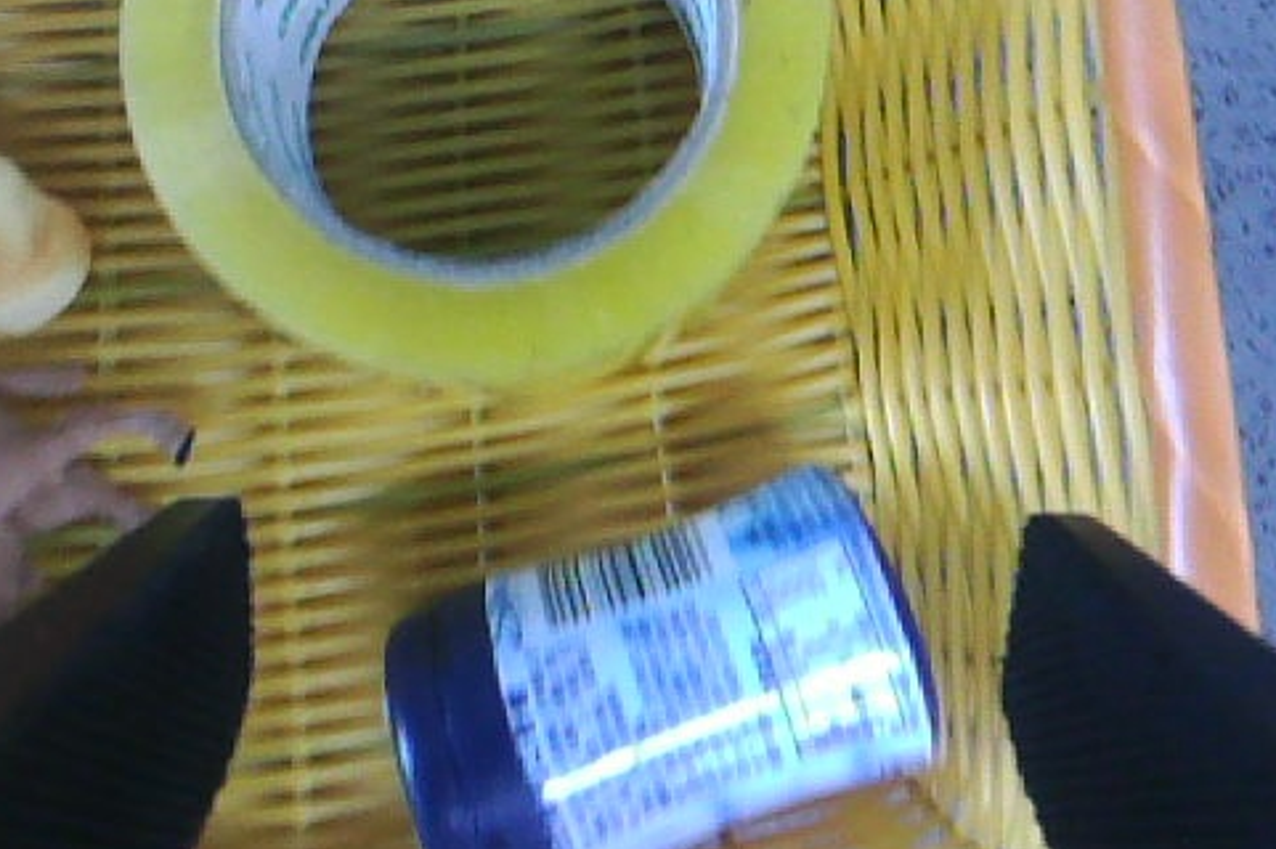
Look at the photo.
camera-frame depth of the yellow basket 0.22 m
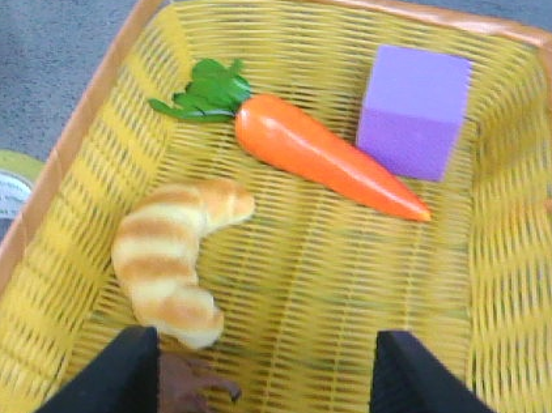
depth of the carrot 0.41 m
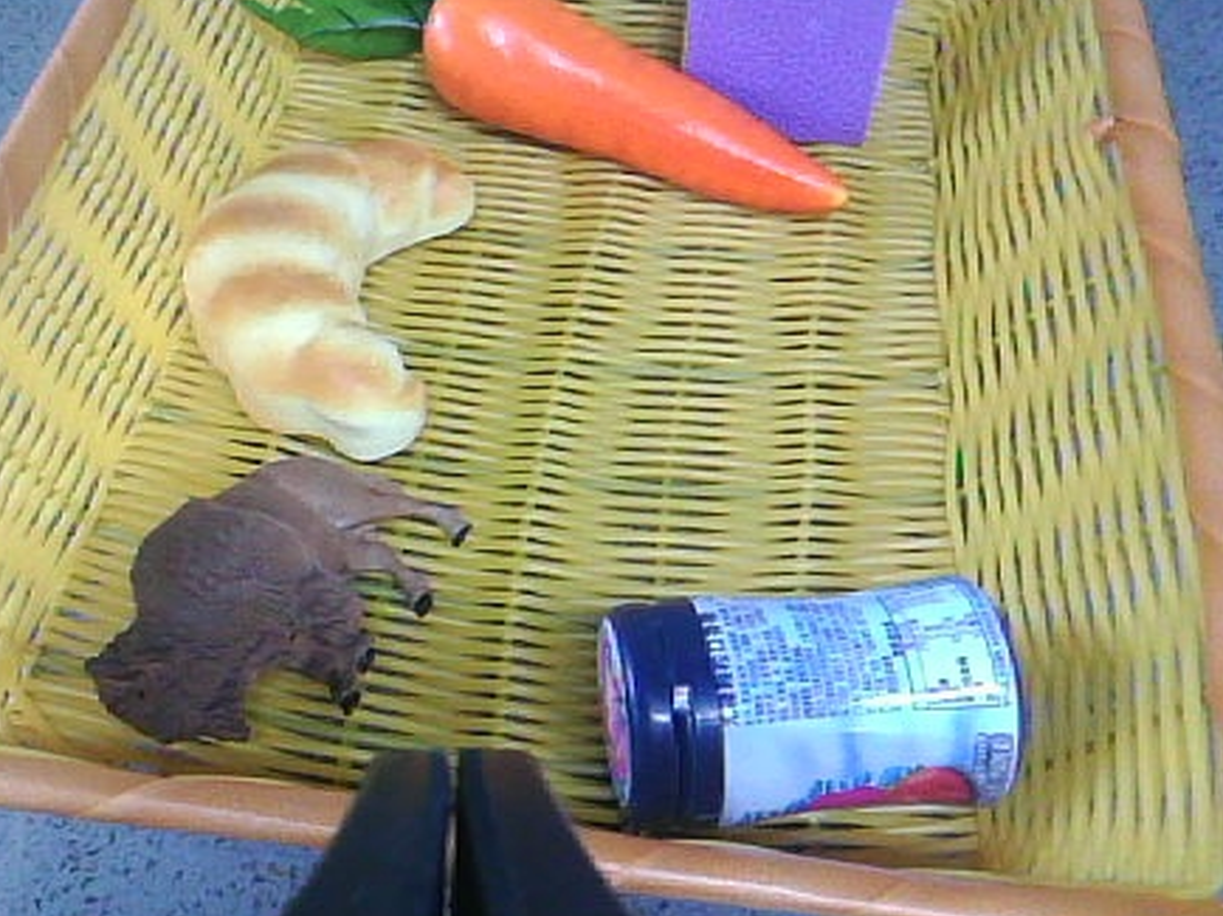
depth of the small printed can 0.27 m
